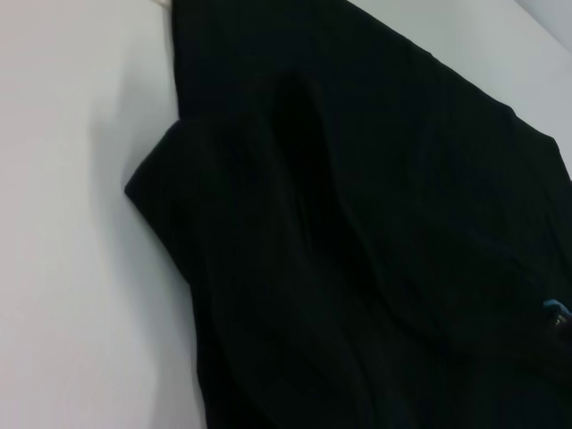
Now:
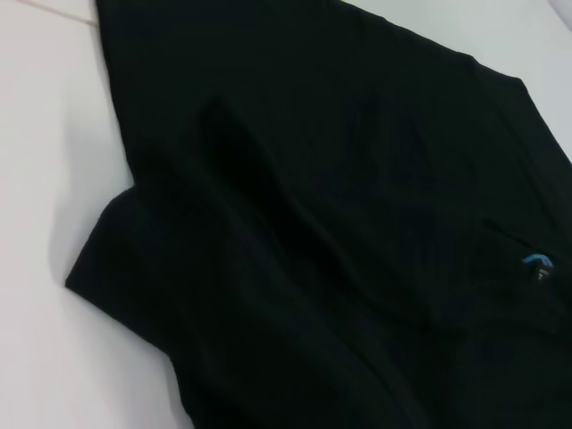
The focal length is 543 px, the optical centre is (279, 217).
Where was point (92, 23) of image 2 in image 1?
[165, 5]
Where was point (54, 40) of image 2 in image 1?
[129, 14]
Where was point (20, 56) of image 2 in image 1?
[96, 23]
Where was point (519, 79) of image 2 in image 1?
[553, 139]
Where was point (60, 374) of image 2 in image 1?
[96, 328]
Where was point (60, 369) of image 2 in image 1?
[97, 323]
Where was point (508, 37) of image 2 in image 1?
[545, 97]
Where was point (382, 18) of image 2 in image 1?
[430, 54]
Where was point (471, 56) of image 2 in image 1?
[510, 108]
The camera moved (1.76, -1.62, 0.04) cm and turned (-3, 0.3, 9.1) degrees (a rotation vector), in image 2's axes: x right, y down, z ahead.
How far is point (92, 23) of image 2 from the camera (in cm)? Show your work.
In image 1: (165, 5)
Lens distortion: small
With the camera's turn undone = (165, 5) rotated by (3, -0.3, -9.1) degrees = (124, -7)
Disparity in x = 124 - 92 = 32 px
Pixels from centre = 124 - 279 = -155 px
Depth = (focal length * move right - pixels from centre * move ahead) / disparity = (543 * 1.76 - (-155) * 0.04) / 32 = (955.68 - (-6.2)) / 32 = 961.88 / 32 = 30.1 cm
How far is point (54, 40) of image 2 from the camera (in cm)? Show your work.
In image 1: (129, 14)
Lens distortion: small
With the camera's turn undone = (129, 14) rotated by (3, -0.3, -9.1) degrees = (90, 8)
Disparity in x = 90 - 54 = 36 px
Pixels from centre = 90 - 279 = -189 px
Depth = (focal length * move right - pixels from centre * move ahead) / disparity = (543 * 1.76 - (-189) * 0.04) / 36 = (955.68 - (-7.56)) / 36 = 963.24 / 36 = 26.8 cm
